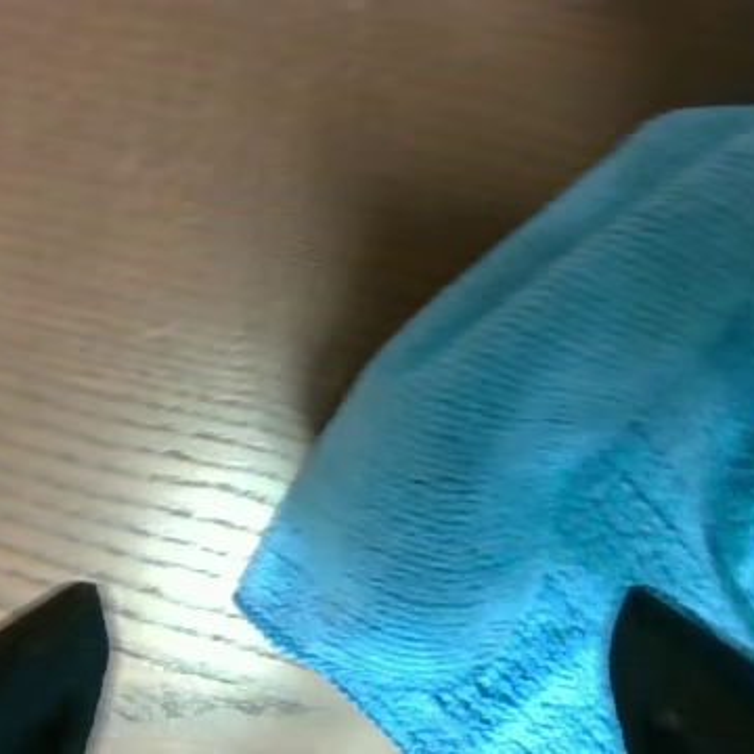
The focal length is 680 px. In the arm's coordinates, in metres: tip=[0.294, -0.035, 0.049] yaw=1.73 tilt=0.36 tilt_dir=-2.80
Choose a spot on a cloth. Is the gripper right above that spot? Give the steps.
Cloth: at (690, 409)
Going straight down, the gripper lands at: (357, 550)
Gap right in the picture ≈ 0.060 m
Gap up in the picture ≈ 0.026 m
Picture right, in the arm's axes = (cos(yaw), sin(yaw)) = (cos(1.73), sin(1.73)) = (-0.159, 0.987)
Picture up, in the arm's axes = (-sin(yaw), cos(yaw)) = (-0.987, -0.159)
Move = gap right × picture right + gap up × picture up = 0.060 × (-0.159, 0.987) + 0.026 × (-0.987, -0.159) = (-0.035, 0.055) m
Target = tip + move = (0.294, -0.035) + (-0.035, 0.055) = (0.259, 0.020) m
Length of the move = √((-0.035)² + 0.055²) = 0.065 m
Lined up (within 0.02 m)? 0.065 ≥ 0.02, so no
